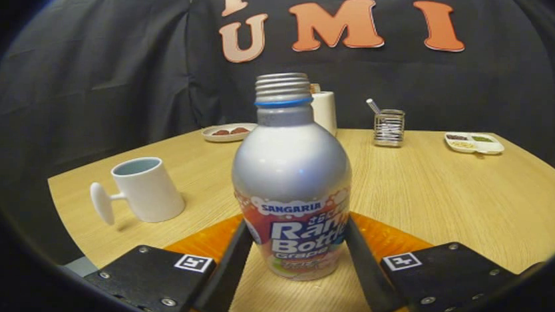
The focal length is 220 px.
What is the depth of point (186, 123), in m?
1.014
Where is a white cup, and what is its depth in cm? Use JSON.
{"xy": [146, 188], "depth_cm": 22.4}
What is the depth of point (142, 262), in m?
0.063
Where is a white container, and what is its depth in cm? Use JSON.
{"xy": [326, 112], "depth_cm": 54.7}
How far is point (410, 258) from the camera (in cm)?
7.1
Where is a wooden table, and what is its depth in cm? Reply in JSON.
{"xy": [459, 198], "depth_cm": 23.0}
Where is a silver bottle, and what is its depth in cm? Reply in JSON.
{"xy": [291, 179], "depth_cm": 9.4}
